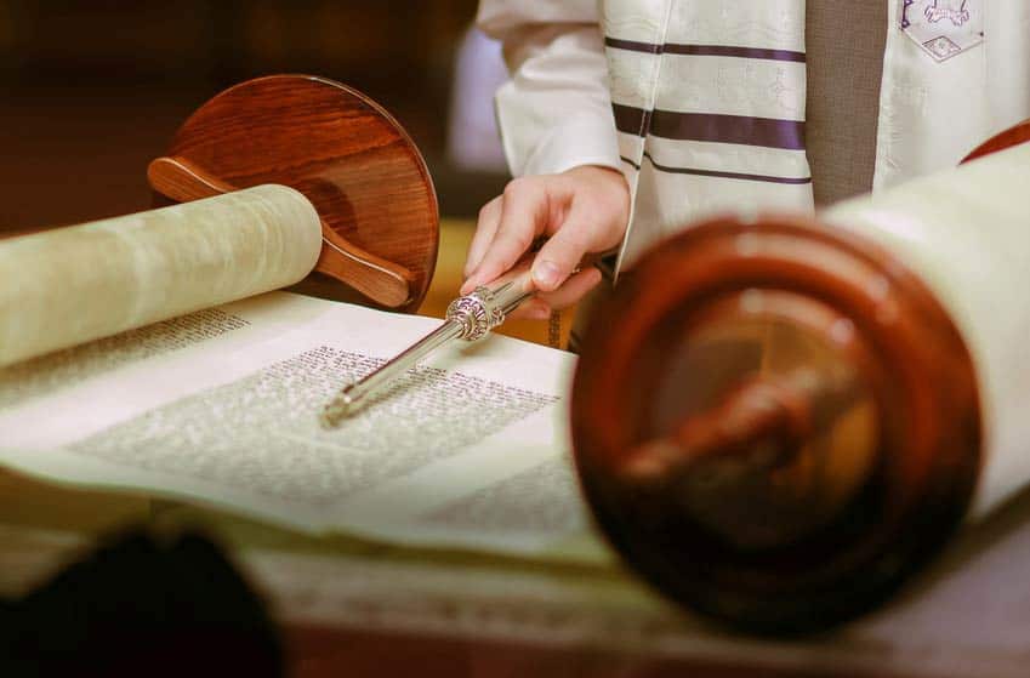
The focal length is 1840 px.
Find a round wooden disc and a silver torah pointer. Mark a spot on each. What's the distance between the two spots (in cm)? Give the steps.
Round wooden disc: at (323, 165), depth ≈ 140.2 cm
Silver torah pointer: at (455, 328), depth ≈ 130.2 cm
Gap in the image plane ≈ 16.3 cm
Depth gap = 140.2 - 130.2 = 10.0 cm
Straight-line distance = √(gap in the image plane² + depth gap²) = √(16.3² + 10.0²) = 19.1 cm
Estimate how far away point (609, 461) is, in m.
0.92
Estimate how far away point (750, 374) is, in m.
0.92
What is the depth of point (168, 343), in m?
1.28
